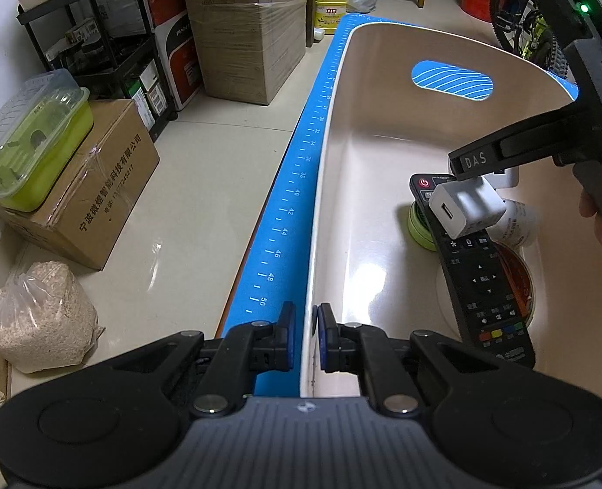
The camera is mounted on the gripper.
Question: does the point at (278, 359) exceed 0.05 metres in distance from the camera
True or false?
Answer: True

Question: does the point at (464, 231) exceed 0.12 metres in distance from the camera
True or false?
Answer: True

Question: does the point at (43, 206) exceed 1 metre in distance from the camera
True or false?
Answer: False

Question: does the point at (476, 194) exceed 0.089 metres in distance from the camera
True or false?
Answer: True

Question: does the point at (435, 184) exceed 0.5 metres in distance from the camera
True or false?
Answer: False

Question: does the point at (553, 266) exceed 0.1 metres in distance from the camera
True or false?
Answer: True

